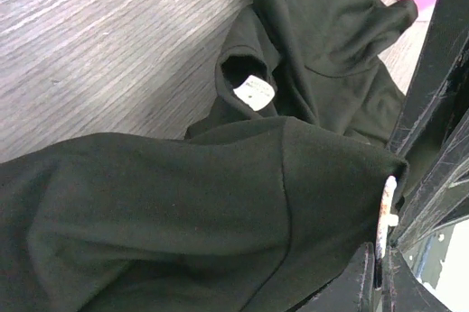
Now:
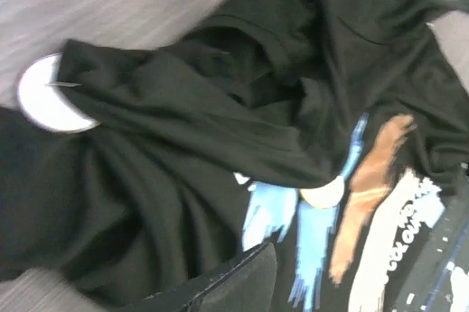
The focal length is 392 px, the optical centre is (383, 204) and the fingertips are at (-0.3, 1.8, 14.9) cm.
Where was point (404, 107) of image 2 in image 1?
[362, 136]
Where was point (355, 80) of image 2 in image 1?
[323, 115]
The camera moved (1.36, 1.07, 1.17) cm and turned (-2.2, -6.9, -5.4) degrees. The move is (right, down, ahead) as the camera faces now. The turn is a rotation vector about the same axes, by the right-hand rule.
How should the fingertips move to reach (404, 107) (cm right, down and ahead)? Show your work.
In image 1: (362, 136)
Lens distortion: small
With the camera's turn undone = (362, 136) rotated by (2.2, 6.9, 5.4) degrees = (417, 121)
Disparity in y = 121 - 107 = 14 px
Pixels from centre = 121 - 204 = -83 px
Depth = (focal length * move down - pixels from centre * move ahead) / disparity = (392 * 1.07 - (-83) * 1.17) / 14 = (419.44 - (-97.11)) / 14 = 516.55 / 14 = 36.9 cm
Right of the camera = (x - centre x) * depth / focal length = (404 - 383) * 36.9 / 392 = 2.0 cm
Down from the camera = (y - centre y) * depth / focal length = (107 - 204) * 36.9 / 392 = -9.1 cm
From the fingertips = (right, down, depth) - fingertips = (2.0, -9.1, 36.9) - (-0.3, 1.8, 14.9) = (2.3, -10.9, 22.0) cm
Would closing now pinch that exact spot? no
